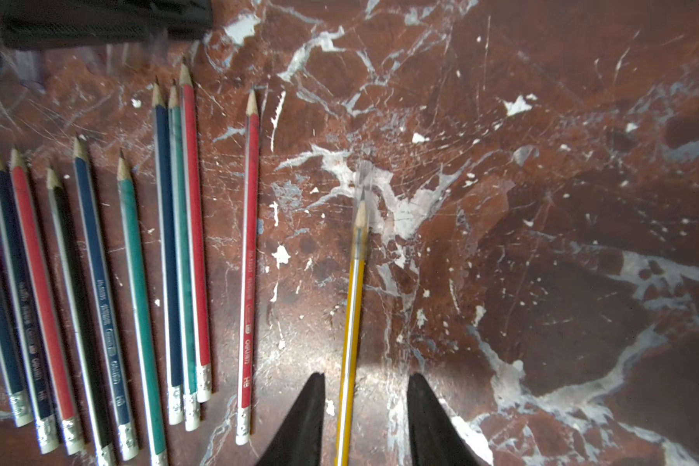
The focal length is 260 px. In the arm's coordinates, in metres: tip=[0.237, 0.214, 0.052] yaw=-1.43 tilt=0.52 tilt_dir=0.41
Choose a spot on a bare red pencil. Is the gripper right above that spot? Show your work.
Bare red pencil: at (63, 389)
Where the gripper would land: (378, 341)
Offset right in the picture: about -0.192 m
Offset up in the picture: about -0.034 m
Picture right, in the arm's axes = (cos(yaw), sin(yaw)) = (cos(-1.43), sin(-1.43)) = (0.140, -0.990)
Picture up, in the arm's axes = (-sin(yaw), cos(yaw)) = (0.990, 0.140)
Move = offset right * picture right + offset up * picture up = -0.192 * (0.140, -0.990) + (-0.034) * (0.990, 0.140) = (-0.061, 0.185) m
Target = tip + move = (0.237, 0.214) + (-0.061, 0.185) = (0.176, 0.399) m
Length of the move = sqrt((-0.061)^2 + 0.185^2) = 0.195 m
Lined up (within 0.02 m)? 0.195 >= 0.02, so no
